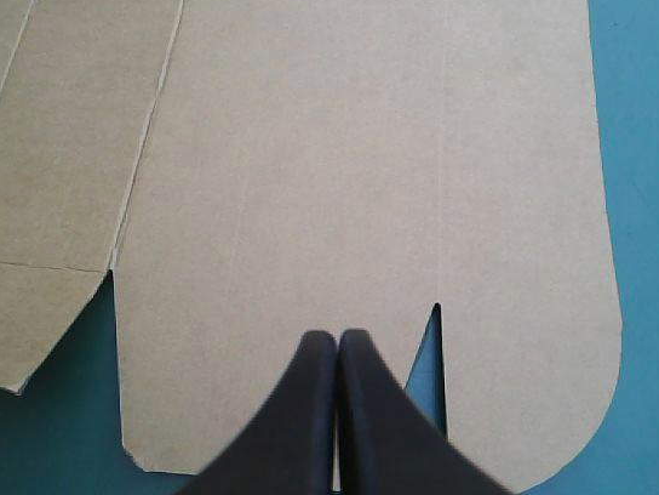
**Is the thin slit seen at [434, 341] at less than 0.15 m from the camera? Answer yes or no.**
No.

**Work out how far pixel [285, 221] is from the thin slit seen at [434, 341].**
0.109 m.

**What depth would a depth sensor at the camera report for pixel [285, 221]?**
0.353 m.

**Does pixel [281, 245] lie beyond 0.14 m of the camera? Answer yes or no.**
Yes.

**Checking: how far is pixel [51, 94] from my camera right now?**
0.375 m.

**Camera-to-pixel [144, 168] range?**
0.361 m.

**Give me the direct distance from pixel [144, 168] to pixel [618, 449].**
0.305 m.

